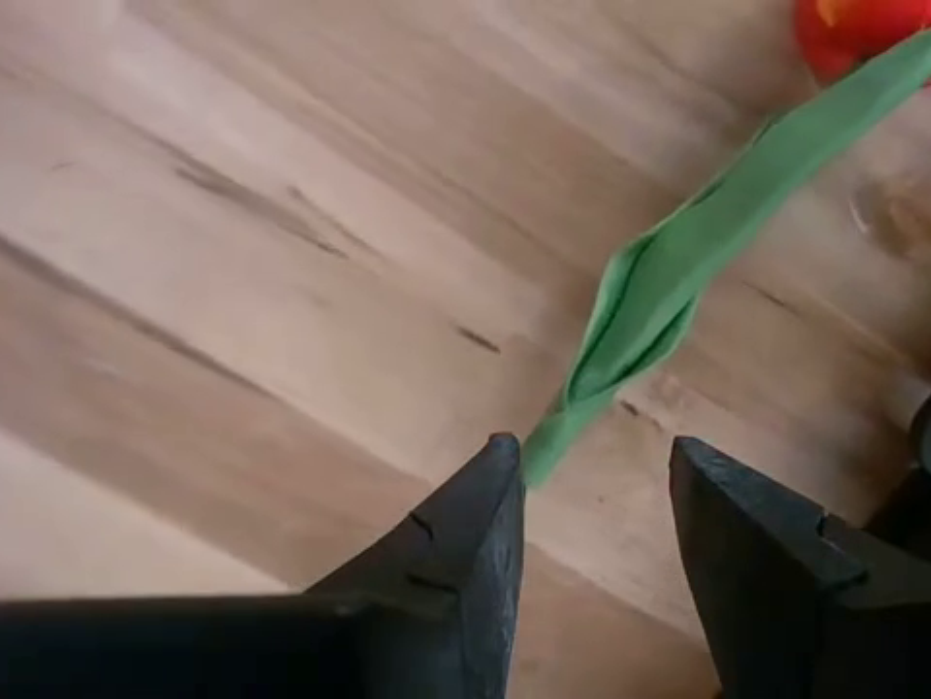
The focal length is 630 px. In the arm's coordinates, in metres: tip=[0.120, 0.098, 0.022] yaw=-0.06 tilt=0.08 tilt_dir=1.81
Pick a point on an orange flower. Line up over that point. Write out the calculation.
Orange flower: pixel (885, 30)
Going straight down, the gripper lands at: (602, 416)
Gap right in the image ≈ 0.044 m
Gap up in the image ≈ 0.071 m
Image right, in the arm's axes = (cos(yaw), sin(yaw)) = (cos(-0.06), sin(-0.06)) = (0.998, -0.060)
Image up, in the arm's axes = (-sin(yaw), cos(yaw)) = (0.060, 0.998)
Move = gap right × image right + gap up × image up = 0.044 × (0.998, -0.060) + 0.071 × (0.060, 0.998) = (0.048, 0.068) m
New position = tip + move = (0.120, 0.098) + (0.048, 0.068) = (0.168, 0.166) m
Distance to move = √(0.048² + 0.068²) = 0.083 m
Lined up to begin with (within 0.02 m)? 0.083 ≥ 0.02, so no
